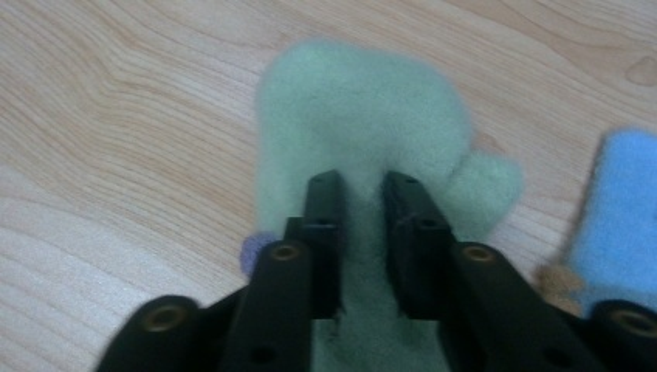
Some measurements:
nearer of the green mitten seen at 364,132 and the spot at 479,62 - the green mitten seen at 364,132
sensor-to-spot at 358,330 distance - 83 mm
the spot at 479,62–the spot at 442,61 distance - 15 mm
